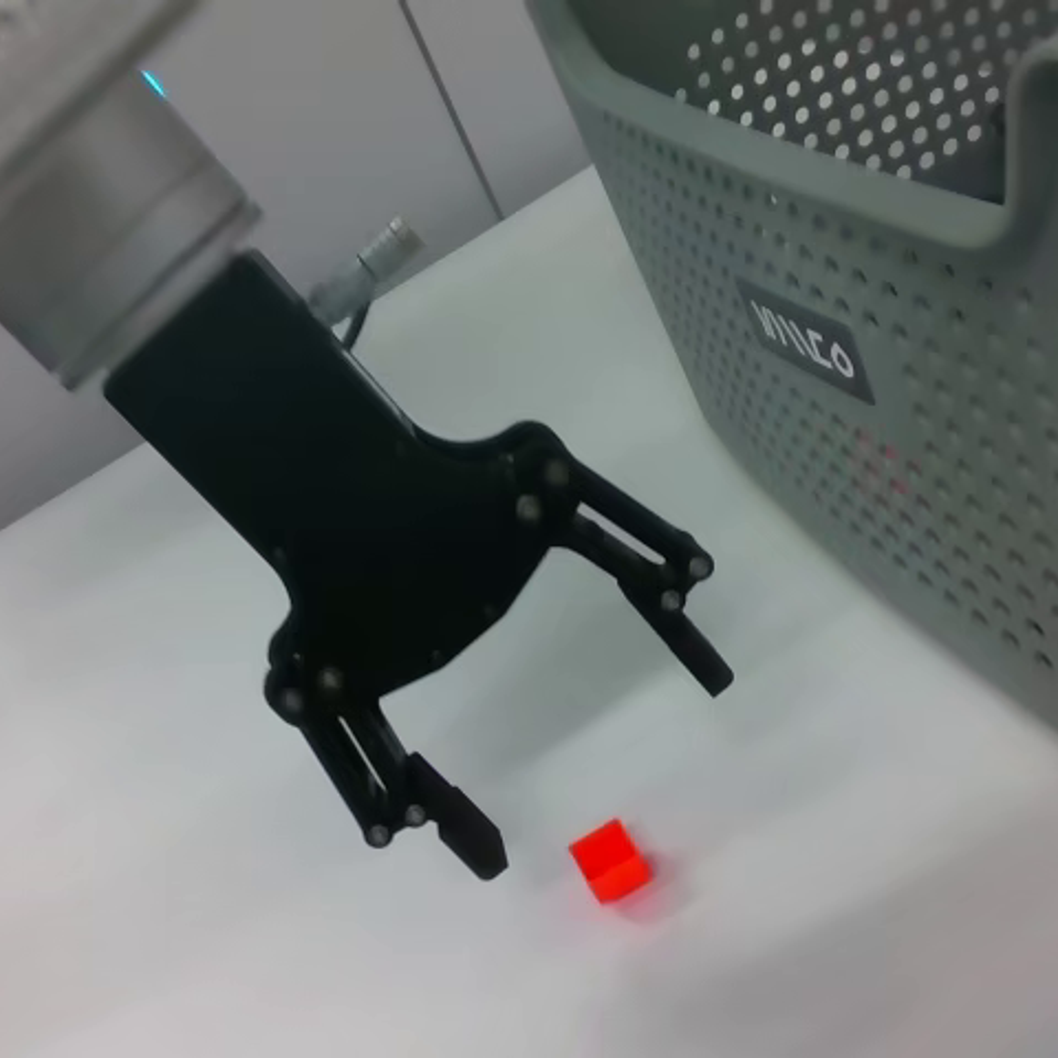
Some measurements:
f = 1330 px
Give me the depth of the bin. I'd estimate 248 millimeters.
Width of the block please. Somewhere near 16 millimeters.
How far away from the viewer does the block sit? It's roughly 340 millimeters from the lens.
